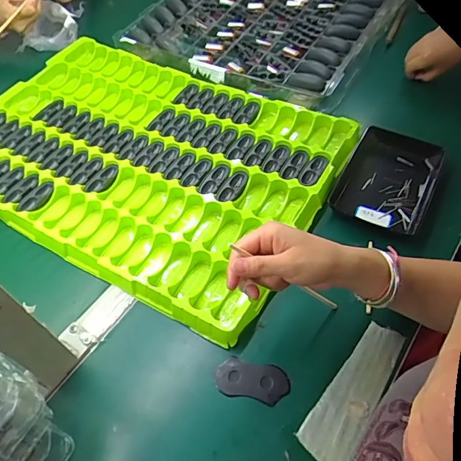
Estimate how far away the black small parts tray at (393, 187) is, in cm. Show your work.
Endpoints: (342, 169), (431, 198)
Physical span ≈ 13.4 cm
Apparent span = sqrt((431 - 342)^2 + (198 - 169)^2) = 94 px
Focal length ≈ 410 px
Depth = focal length * physical span / apparent span = 410 * 13.4 / 94 = 58.4 cm
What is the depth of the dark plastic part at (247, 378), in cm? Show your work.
Endpoints: (215, 372), (290, 389)
Physical span ≈ 8.5 cm
Apparent span = sqrt((290 - 215)^2 + (389 - 372)^2) = 77 px
Depth = focal length * physical span / apparent span = 410 * 8.5 / 77 = 45.3 cm
